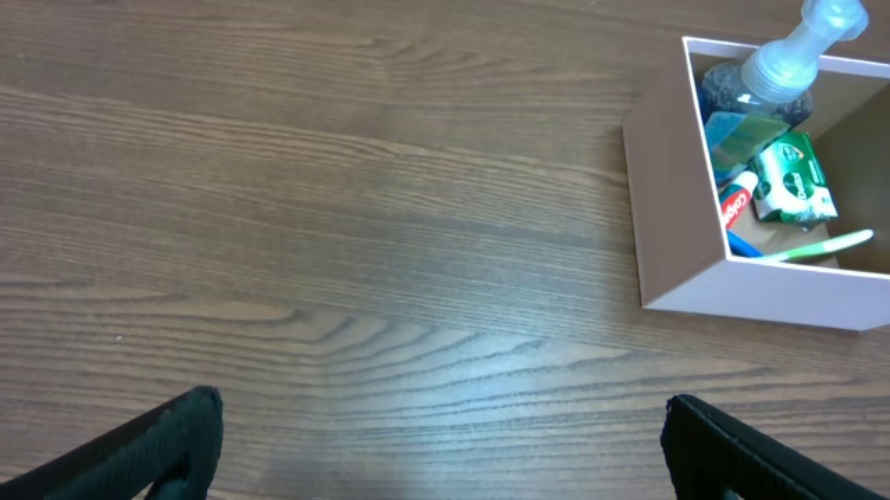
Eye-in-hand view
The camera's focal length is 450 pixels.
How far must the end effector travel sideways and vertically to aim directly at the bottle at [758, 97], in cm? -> 21.7 right; 3.2 up
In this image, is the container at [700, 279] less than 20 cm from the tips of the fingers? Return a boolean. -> false
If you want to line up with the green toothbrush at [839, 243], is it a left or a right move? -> right
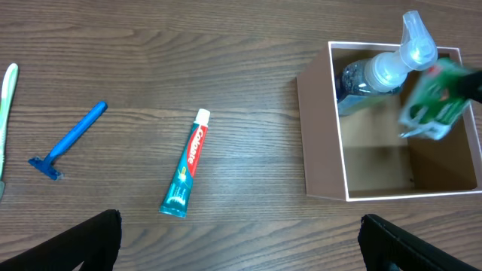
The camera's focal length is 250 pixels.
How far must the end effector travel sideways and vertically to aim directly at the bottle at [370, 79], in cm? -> 14.5 right; 1.0 up
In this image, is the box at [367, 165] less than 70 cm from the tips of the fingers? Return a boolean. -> true
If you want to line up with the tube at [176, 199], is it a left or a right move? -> left
